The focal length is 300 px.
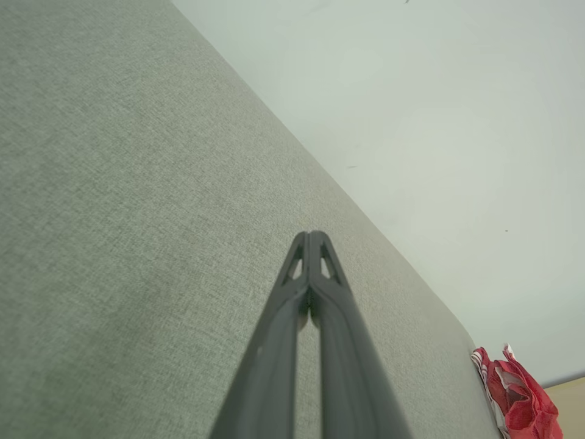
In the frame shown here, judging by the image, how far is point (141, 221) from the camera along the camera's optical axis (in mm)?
155

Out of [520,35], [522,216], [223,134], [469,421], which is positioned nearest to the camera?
[223,134]

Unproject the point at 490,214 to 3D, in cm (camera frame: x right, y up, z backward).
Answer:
(42.6, 1.1, -62.1)

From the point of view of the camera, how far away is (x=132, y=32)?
241 mm

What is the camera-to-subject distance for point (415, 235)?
67.1 centimetres

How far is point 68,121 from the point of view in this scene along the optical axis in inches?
6.01

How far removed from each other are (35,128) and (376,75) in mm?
473

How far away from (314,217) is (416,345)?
7.56 inches

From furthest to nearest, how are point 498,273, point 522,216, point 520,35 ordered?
point 498,273 > point 522,216 > point 520,35

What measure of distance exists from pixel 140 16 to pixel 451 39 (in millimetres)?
435

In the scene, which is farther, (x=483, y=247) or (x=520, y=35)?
(x=483, y=247)

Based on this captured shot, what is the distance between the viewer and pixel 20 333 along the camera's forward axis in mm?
101

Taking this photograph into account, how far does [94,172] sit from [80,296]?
2.49 inches

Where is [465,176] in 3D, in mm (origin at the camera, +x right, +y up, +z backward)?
(342, 85, -575)

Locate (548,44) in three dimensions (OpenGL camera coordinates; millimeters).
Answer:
(402, 275, -426)

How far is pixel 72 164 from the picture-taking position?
0.469ft

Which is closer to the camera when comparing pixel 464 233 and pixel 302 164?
pixel 302 164

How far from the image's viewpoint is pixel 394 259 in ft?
1.484

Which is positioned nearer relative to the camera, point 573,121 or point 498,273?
point 573,121

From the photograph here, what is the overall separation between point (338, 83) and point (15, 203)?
477 mm

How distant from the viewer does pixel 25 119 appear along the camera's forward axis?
137 mm

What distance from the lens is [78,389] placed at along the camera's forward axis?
106 mm

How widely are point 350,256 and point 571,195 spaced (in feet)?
1.907
